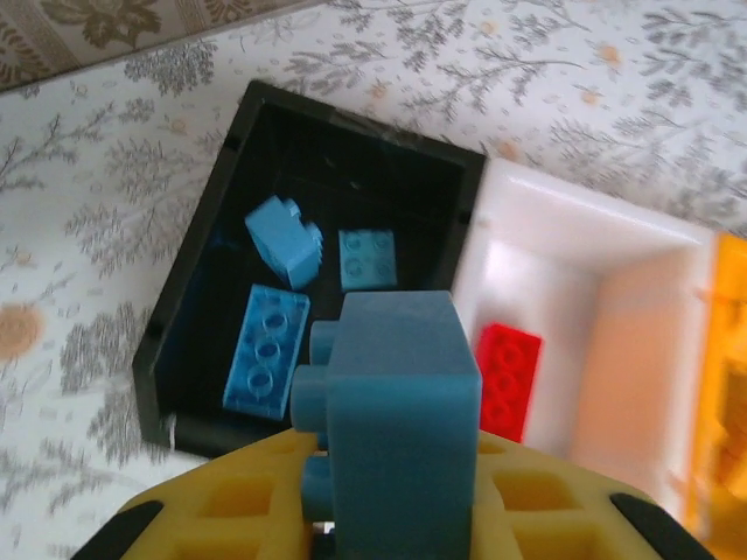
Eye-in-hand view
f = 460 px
Input: After rotating the frame by 180°, which direction from the blue lego at (392, 401), left or right, would you look to find the small blue plastic brick at (260, 376)? Return JSON.
Output: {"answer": "right"}
Input: Suppose a calibration error shifted a marker from the blue lego at (392, 401) to the small blue plastic brick at (260, 376). In which direction is the shift, left or right? Return JSON.
Output: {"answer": "left"}
Input: Dragging both straight at the camera, does the blue lego at (392, 401) reach it before the small blue plastic brick at (260, 376)? Return JSON.
Output: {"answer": "yes"}
Input: Towing the blue lego at (392, 401) and the small blue plastic brick at (260, 376) away from the lens together, is the small blue plastic brick at (260, 376) the trailing one? Return JSON.
Output: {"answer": "no"}
